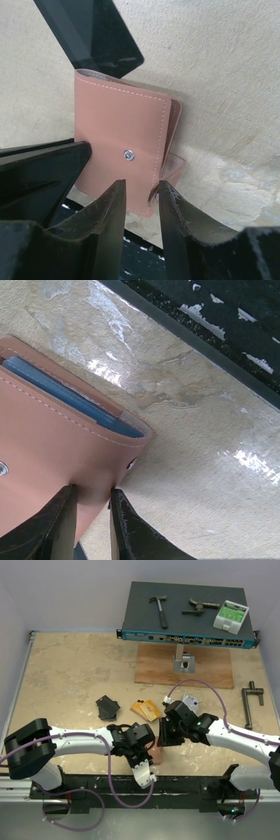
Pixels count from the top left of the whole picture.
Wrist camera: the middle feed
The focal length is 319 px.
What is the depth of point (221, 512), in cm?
14.5
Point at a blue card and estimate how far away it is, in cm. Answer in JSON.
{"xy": [73, 395], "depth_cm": 13.0}
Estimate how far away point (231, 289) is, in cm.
9.5
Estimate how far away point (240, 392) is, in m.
0.114
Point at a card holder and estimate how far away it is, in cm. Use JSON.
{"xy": [29, 447], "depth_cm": 14.0}
